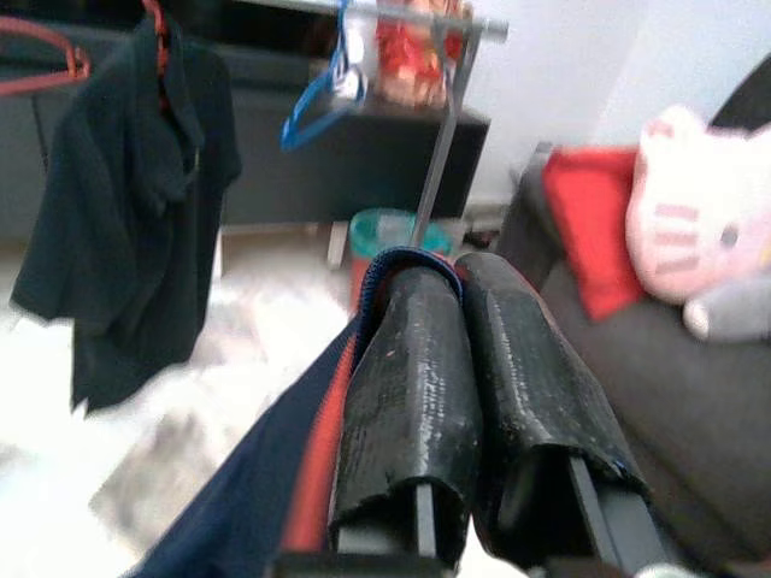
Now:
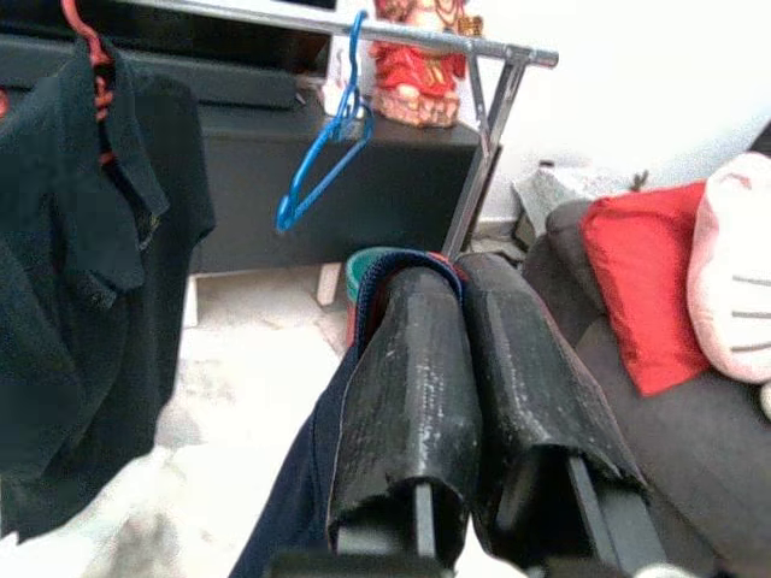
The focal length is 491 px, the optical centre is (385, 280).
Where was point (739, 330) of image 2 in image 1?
[666, 257]
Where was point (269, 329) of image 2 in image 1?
[285, 285]
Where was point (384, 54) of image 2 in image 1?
[386, 44]
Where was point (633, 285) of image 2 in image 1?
[583, 226]
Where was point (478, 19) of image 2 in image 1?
[467, 12]
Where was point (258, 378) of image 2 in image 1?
[274, 321]
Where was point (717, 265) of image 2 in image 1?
[649, 203]
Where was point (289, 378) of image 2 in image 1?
[301, 322]
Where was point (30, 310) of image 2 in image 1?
[111, 202]
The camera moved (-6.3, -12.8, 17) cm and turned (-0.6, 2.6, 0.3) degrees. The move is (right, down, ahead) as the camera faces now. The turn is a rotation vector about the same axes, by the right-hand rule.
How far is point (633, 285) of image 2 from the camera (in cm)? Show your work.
In image 1: (583, 226)
Lens distortion: small
With the camera's turn undone = (583, 226) rotated by (0.6, -2.6, -0.3) degrees = (557, 221)
Disparity in x = 557 - 633 = -76 px
Pixels from centre = 557 - 385 = 172 px
Depth = (focal length · move right - pixels from centre · move ahead) / disparity = (491 · (-6.3) - 172 · 17) / (-76) = (-3093.3 - 2924) / (-76) = -6017.3 / (-76) = 79.2 cm
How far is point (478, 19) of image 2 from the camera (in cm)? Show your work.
In image 1: (467, 12)
Lens distortion: small
With the camera's turn undone = (467, 12) rotated by (0.6, -2.6, -0.3) degrees = (443, 7)
Disparity in x = 443 - 478 = -35 px
Pixels from centre = 443 - 385 = 58 px
Depth = (focal length · move right - pixels from centre · move ahead) / disparity = (491 · (-6.3) - 58 · 17) / (-35) = (-3093.3 - 986) / (-35) = -4079.3 / (-35) = 116.6 cm
